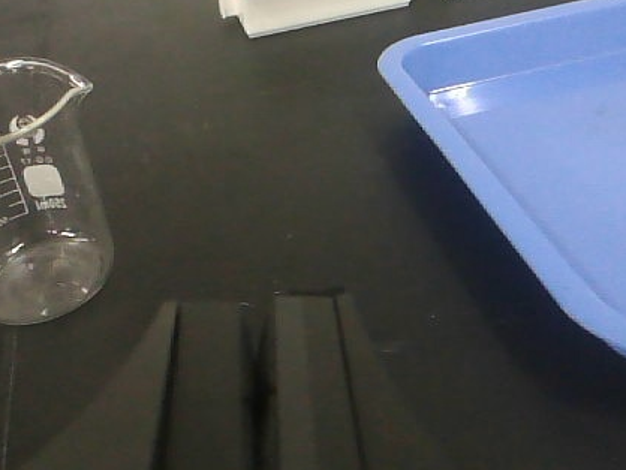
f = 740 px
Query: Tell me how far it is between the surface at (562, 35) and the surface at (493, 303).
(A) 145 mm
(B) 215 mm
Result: B
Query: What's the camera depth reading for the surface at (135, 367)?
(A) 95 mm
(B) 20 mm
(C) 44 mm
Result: A
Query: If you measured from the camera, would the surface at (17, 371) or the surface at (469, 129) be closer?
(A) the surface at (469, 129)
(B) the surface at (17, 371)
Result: B
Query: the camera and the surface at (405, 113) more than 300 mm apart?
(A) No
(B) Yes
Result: B
